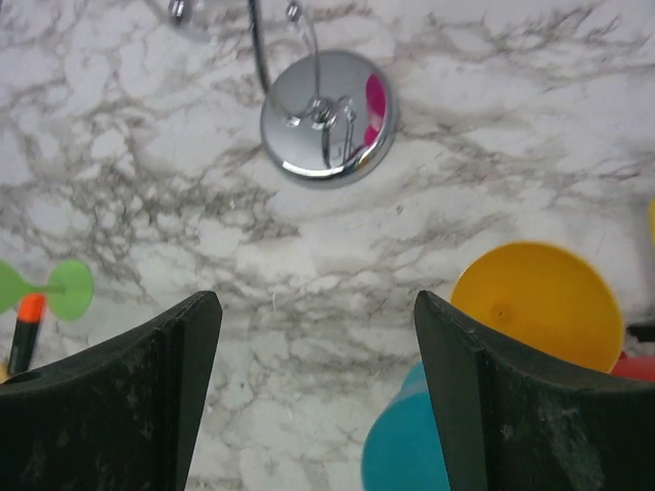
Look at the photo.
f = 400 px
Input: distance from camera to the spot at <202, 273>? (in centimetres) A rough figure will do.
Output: I'd say 45 cm.
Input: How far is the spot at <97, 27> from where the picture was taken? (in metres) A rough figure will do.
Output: 0.54 m from the camera.
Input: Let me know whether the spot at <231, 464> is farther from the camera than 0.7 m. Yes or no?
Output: No
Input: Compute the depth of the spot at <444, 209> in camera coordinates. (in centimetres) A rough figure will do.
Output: It's about 38 cm away.
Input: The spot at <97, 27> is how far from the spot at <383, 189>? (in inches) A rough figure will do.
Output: It's about 18 in.
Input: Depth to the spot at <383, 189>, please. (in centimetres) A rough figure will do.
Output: 40 cm, roughly.
